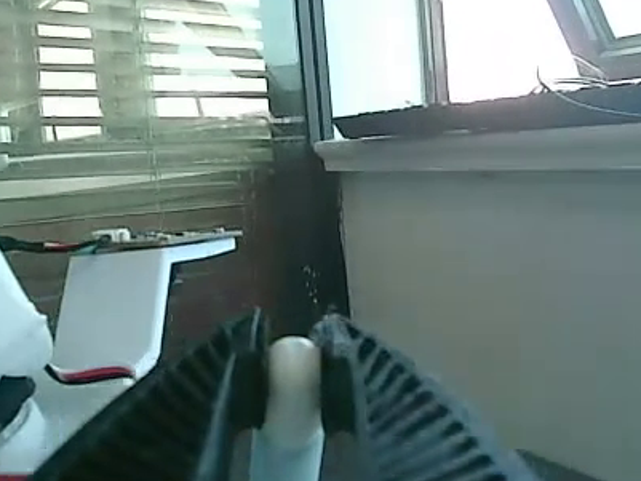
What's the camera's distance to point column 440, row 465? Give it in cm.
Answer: Around 9.2 centimeters.
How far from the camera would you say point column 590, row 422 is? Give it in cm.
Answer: Somewhere near 54.7 centimeters.
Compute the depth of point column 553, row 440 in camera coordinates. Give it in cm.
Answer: Estimated at 58.0 centimeters.
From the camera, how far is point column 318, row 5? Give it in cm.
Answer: About 76.1 centimeters from the camera.
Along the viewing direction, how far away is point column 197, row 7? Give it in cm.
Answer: The camera is 71.7 centimeters from point column 197, row 7.
